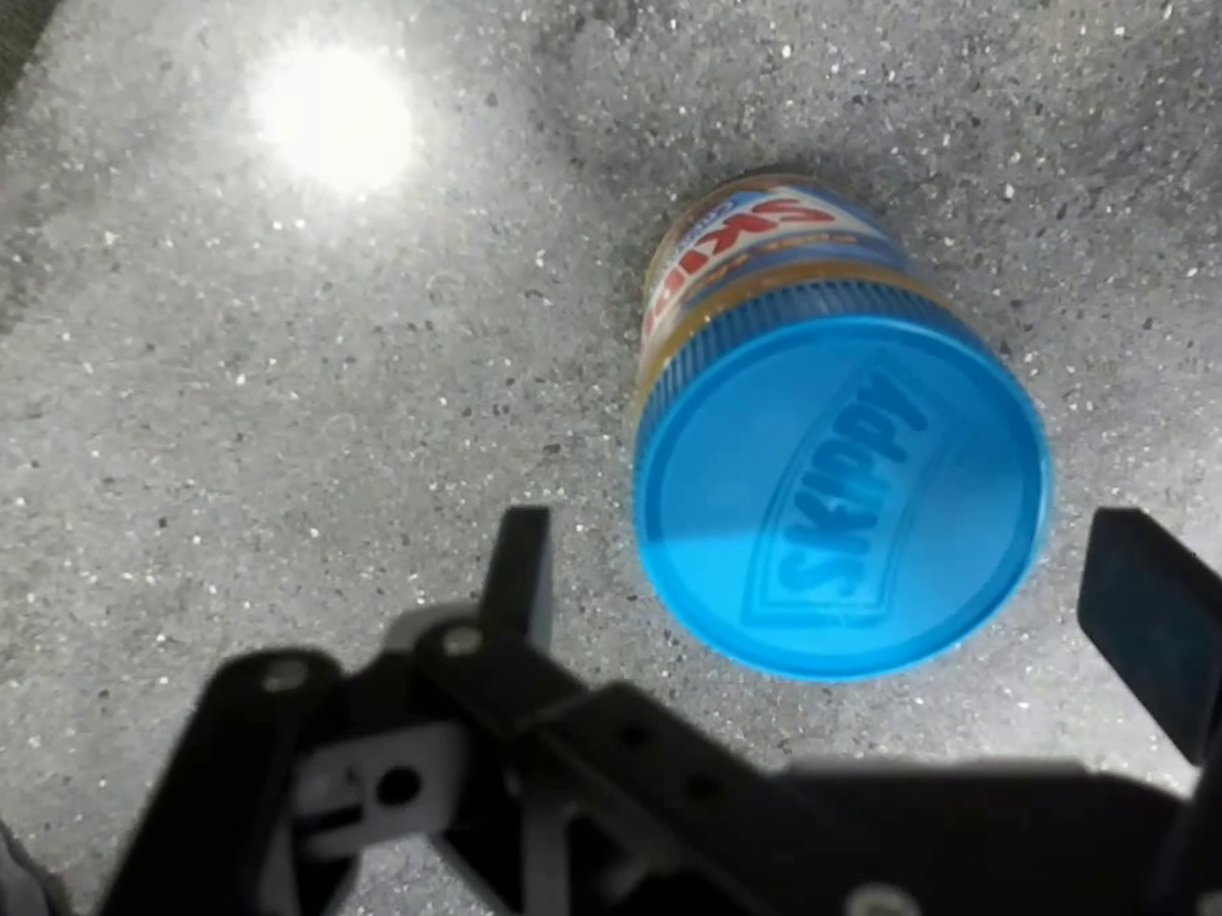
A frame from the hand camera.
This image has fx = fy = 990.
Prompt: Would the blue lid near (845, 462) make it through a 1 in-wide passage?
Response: no

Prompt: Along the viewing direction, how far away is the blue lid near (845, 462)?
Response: The depth is 6.4 in.

